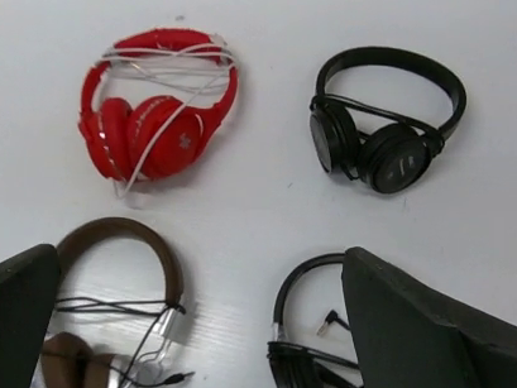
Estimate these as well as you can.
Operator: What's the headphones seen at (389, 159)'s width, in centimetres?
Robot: Approximately 13.3 centimetres
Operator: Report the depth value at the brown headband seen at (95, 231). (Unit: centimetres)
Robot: Approximately 52.3 centimetres
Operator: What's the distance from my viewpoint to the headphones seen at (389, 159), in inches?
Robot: Approximately 18.0 inches
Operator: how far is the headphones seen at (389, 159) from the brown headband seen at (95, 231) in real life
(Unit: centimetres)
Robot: Approximately 30.4 centimetres
